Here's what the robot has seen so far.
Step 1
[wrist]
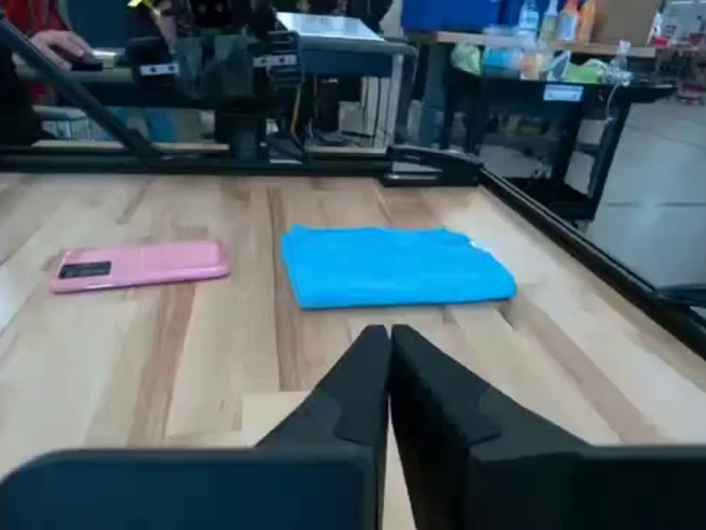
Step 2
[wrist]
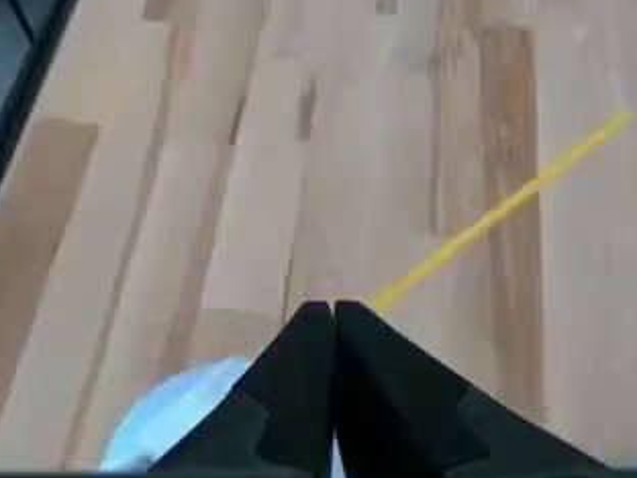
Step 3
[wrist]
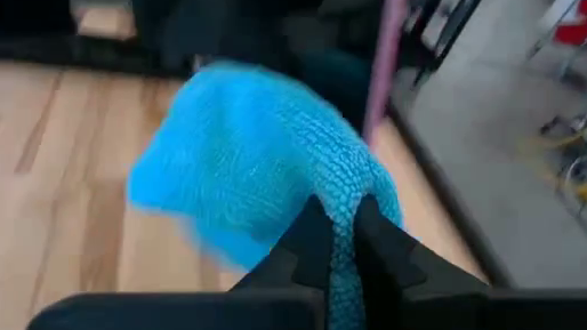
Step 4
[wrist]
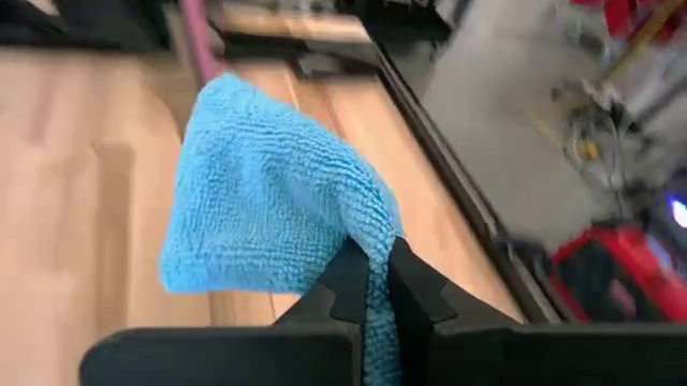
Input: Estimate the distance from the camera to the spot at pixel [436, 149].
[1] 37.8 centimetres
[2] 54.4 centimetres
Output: 2
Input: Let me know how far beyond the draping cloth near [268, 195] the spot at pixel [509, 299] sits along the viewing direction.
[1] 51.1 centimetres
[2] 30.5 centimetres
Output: 2
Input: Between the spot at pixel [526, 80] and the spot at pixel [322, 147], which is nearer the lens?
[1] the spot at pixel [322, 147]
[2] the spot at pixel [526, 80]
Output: 1
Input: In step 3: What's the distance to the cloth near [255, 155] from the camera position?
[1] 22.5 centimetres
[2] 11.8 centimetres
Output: 2
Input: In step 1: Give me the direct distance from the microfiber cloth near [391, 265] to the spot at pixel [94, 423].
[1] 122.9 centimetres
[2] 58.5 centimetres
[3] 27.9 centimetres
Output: 3
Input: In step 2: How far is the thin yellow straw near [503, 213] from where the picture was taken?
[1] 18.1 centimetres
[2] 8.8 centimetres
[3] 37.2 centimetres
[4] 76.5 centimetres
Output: 3
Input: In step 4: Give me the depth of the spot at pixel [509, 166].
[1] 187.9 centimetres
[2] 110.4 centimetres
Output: 1
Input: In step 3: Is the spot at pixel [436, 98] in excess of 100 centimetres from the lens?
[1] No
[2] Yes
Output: 2
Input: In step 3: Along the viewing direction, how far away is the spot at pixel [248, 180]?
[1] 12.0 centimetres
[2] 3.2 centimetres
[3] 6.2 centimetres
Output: 1
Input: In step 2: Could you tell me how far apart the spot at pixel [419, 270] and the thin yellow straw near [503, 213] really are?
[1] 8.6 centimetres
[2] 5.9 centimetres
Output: 2
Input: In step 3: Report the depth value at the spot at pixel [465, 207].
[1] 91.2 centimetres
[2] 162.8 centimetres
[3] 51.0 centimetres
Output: 3
